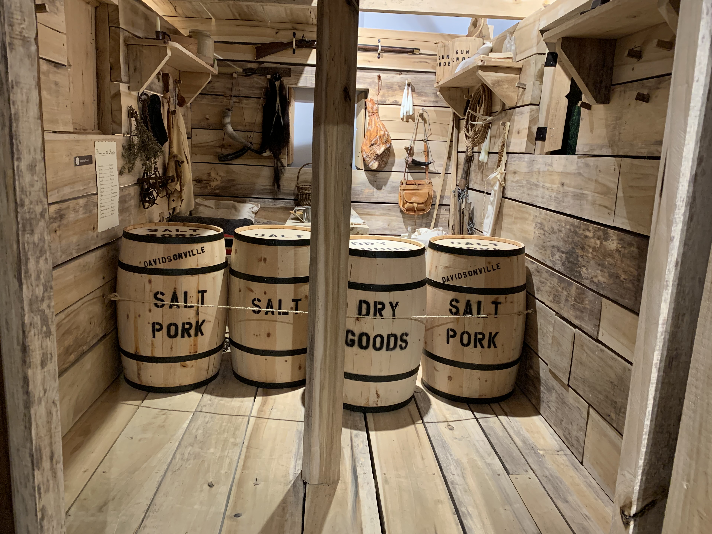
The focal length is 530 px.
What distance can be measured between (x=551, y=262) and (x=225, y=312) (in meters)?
1.68

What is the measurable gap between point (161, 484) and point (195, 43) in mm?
2689

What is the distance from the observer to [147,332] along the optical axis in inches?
100

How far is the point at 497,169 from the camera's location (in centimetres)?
323

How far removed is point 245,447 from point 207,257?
3.04 ft

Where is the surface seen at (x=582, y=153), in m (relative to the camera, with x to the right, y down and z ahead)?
(0.99, -0.50, 2.30)

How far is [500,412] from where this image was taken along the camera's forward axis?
8.66 ft

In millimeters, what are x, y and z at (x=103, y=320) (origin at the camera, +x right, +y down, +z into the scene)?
(-1250, 263, 2611)

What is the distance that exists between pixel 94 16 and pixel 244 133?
1905mm

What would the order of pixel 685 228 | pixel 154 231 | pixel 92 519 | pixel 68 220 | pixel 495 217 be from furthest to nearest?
pixel 495 217
pixel 154 231
pixel 68 220
pixel 92 519
pixel 685 228

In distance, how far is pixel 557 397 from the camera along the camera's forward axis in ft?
8.10

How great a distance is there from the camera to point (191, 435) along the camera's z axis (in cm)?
230

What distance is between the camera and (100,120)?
106 inches

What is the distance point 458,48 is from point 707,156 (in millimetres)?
3380

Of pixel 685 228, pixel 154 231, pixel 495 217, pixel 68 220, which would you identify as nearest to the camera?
pixel 685 228

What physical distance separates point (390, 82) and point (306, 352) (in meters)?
2.85

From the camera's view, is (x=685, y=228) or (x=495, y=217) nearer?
(x=685, y=228)

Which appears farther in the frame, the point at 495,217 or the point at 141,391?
the point at 495,217

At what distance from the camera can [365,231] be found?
4100 mm

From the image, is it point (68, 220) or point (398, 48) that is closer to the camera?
point (68, 220)

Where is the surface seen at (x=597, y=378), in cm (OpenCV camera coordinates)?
(97, 45, 212)

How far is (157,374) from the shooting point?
262 centimetres

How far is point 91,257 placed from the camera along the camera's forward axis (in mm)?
2458
